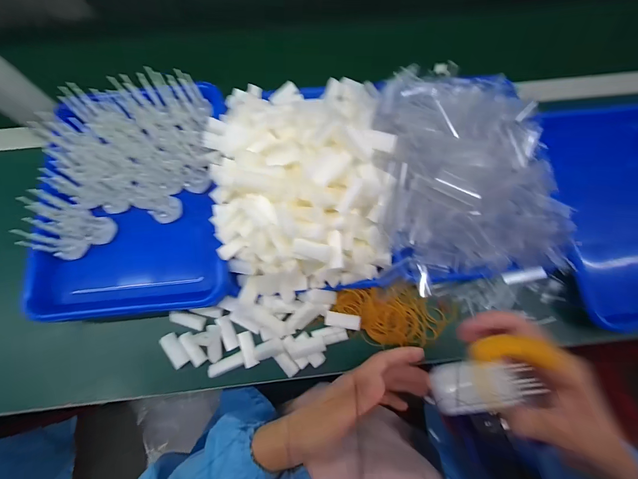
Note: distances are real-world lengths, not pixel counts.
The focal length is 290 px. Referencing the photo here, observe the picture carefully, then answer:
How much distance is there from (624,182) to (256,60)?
29.54 inches

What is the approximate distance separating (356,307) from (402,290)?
74mm

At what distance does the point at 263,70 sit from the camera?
593 millimetres

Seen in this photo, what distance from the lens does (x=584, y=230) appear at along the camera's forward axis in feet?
2.170

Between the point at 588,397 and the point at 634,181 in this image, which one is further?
the point at 634,181

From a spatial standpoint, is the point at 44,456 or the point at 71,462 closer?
the point at 44,456

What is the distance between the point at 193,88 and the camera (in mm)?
407

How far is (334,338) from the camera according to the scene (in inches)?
15.35

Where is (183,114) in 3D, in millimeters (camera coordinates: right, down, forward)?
(-189, -173, 403)

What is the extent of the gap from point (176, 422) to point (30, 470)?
36.5 cm

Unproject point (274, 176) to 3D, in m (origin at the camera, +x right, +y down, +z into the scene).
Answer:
(-0.053, -0.075, 0.348)

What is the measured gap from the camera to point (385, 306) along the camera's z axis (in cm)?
40.1

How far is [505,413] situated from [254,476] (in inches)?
8.89

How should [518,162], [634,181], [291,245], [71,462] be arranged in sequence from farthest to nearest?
[71,462]
[634,181]
[518,162]
[291,245]

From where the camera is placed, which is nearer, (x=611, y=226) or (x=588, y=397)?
(x=588, y=397)

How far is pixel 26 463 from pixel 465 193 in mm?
1118

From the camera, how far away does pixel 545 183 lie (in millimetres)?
381

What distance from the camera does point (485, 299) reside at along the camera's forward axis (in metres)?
0.414

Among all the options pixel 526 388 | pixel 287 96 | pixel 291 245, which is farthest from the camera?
pixel 287 96

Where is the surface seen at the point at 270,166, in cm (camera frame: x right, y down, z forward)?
(-5.9, -8.9, 35.3)

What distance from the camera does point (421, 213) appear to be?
372 mm

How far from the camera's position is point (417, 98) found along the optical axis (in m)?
0.395

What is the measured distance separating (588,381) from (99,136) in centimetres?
60.3
